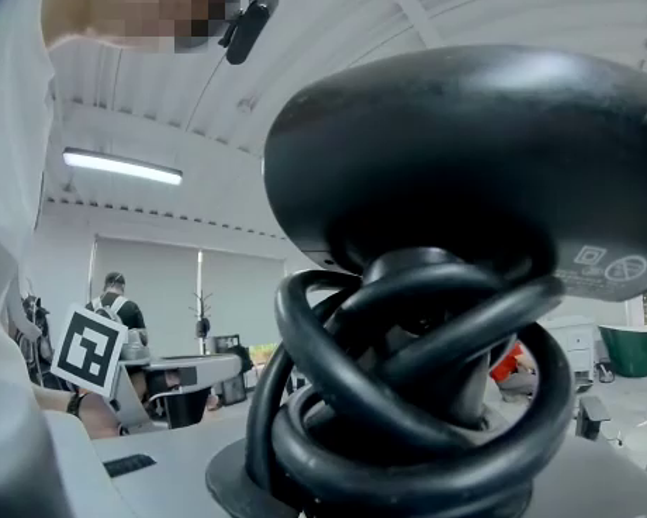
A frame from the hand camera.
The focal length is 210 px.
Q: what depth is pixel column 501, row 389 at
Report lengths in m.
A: 1.43m
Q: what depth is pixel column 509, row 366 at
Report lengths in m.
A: 1.44m
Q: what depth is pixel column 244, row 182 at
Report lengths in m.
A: 2.66m
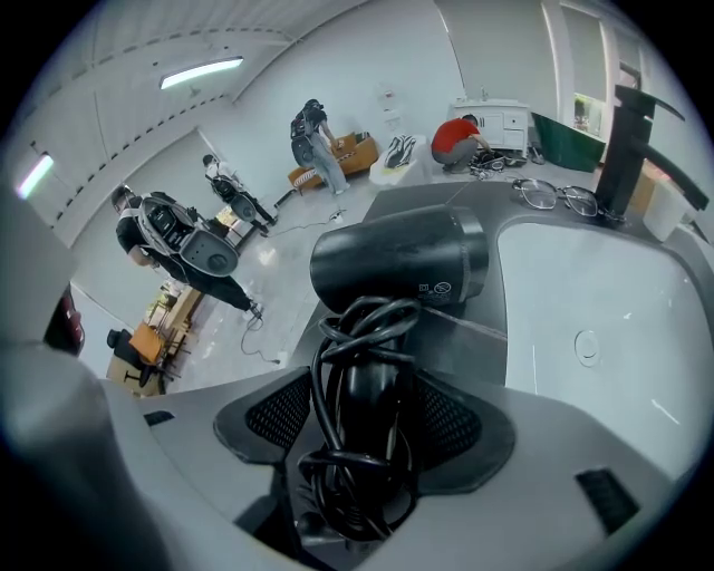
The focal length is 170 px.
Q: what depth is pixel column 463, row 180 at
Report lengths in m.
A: 1.47m
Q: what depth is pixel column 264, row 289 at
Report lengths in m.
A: 1.72m
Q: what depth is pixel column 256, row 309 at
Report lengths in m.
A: 1.56m
